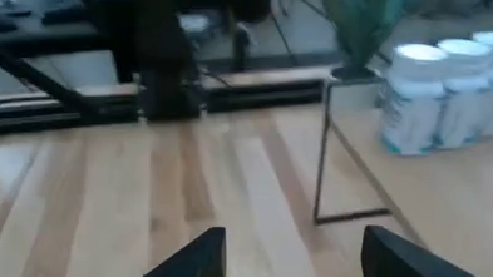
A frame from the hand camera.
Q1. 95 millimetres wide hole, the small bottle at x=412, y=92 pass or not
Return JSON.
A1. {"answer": true}

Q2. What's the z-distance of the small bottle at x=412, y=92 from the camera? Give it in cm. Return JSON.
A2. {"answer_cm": 32.2}

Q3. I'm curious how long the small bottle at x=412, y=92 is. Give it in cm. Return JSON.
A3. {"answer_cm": 9.3}

